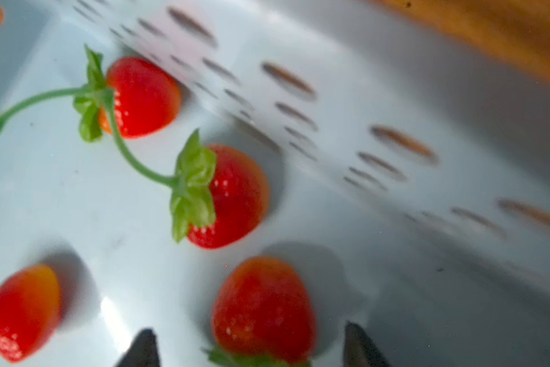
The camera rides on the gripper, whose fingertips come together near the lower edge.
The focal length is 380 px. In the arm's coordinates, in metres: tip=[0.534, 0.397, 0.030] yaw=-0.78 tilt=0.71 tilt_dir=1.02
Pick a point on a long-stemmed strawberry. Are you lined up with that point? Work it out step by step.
Long-stemmed strawberry: pixel (144, 90)
Going straight down, the gripper lands at: (237, 349)
Error right in the picture ~ -0.027 m
Error up in the picture ~ 0.063 m
Picture right, in the arm's axes = (cos(yaw), sin(yaw)) = (cos(-0.78), sin(-0.78)) = (0.711, -0.703)
Picture up, in the arm's axes = (-sin(yaw), cos(yaw)) = (0.703, 0.711)
Move = error right * picture right + error up * picture up = -0.027 * (0.711, -0.703) + 0.063 * (0.703, 0.711) = (0.025, 0.064) m
New position = tip + move = (0.534, 0.397) + (0.025, 0.064) = (0.559, 0.461) m
Distance to move = sqrt(0.025**2 + 0.064**2) = 0.069 m
Lined up (within 0.02 m)? 0.069 >= 0.02, so no
